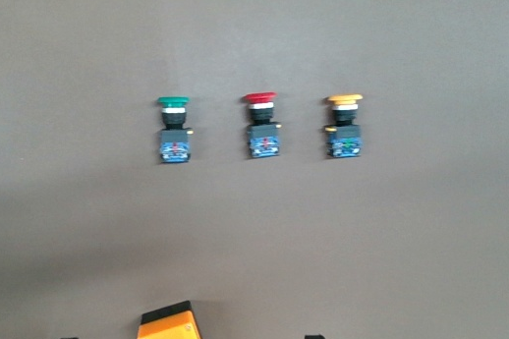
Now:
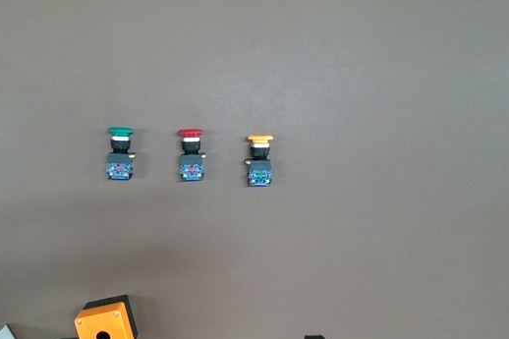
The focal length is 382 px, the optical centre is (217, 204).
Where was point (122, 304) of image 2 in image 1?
[189, 314]
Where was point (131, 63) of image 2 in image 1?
[180, 13]
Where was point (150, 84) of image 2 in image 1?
[206, 40]
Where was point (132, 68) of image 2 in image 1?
[181, 20]
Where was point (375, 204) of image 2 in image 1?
[475, 169]
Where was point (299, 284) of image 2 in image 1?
[389, 269]
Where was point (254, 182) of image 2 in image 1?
[340, 153]
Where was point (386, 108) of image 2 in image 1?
[490, 51]
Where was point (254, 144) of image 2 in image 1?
[339, 107]
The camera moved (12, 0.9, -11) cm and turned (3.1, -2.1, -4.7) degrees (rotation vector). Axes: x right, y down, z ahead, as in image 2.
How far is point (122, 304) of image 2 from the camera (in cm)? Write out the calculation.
Match in image 1: (189, 314)
Lens distortion: small
Corrected for the turn = (189, 314) rotated by (-3.1, 2.1, 4.7) degrees = (193, 334)
Shift in x = 193 - 122 = 71 px
Pixels from centre = 193 - 217 = -24 px
Depth = (focal length * move right - pixels from centre * move ahead) / shift = (382 * 12 - (-24) * (-11)) / 71 = (4584 - 264) / 71 = 4320 / 71 = 60.8 cm
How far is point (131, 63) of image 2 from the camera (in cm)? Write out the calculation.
Match in image 1: (180, 13)
Lens distortion: small
Corrected for the turn = (180, 13) rotated by (-3.1, 2.1, 4.7) degrees = (209, 37)
Shift in x = 209 - 131 = 78 px
Pixels from centre = 209 - 217 = -8 px
Depth = (focal length * move right - pixels from centre * move ahead) / shift = (382 * 12 - (-8) * (-11)) / 78 = (4584 - 88) / 78 = 4496 / 78 = 57.6 cm
